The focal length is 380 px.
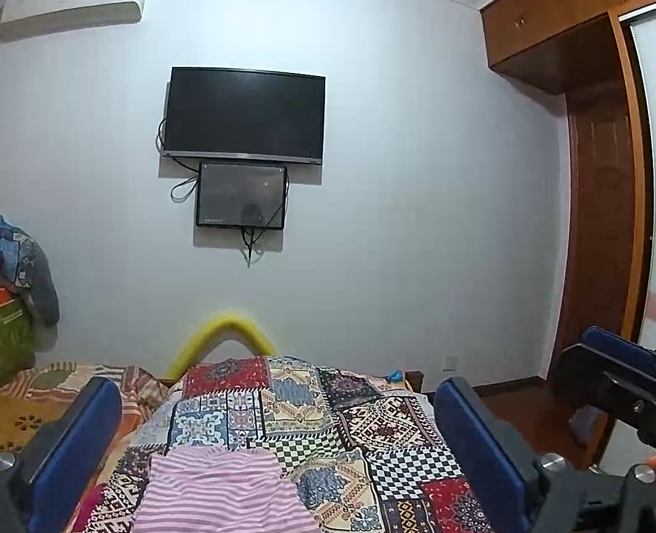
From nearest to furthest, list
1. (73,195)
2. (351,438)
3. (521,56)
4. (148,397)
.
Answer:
(351,438) → (148,397) → (73,195) → (521,56)

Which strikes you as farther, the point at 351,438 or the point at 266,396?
the point at 266,396

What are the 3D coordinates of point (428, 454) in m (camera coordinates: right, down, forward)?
(0.217, 0.383, 0.697)

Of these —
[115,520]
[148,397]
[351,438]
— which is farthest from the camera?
[148,397]

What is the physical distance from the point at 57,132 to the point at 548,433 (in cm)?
295.3

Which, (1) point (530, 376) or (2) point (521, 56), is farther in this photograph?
(1) point (530, 376)

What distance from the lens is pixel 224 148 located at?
1.567 meters

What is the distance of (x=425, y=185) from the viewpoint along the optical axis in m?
1.925

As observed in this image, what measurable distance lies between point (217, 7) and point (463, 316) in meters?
2.146

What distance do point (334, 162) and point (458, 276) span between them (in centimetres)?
92.8

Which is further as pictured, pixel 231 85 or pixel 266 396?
pixel 231 85

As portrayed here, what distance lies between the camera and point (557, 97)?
2.100 meters

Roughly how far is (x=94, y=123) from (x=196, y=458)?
5.283ft

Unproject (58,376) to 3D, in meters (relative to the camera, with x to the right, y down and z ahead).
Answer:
(-0.857, 0.357, 0.957)

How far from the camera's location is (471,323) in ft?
6.950

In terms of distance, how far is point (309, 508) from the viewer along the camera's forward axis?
510mm

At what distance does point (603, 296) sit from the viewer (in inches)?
71.77

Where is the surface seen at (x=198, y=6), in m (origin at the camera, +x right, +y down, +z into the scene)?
(-0.605, -1.330, 1.510)

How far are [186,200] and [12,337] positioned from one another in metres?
1.035

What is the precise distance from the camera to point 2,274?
1.188 meters

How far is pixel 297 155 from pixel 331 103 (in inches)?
13.77

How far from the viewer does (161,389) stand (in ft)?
3.534

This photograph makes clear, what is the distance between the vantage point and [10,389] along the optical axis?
2.662ft
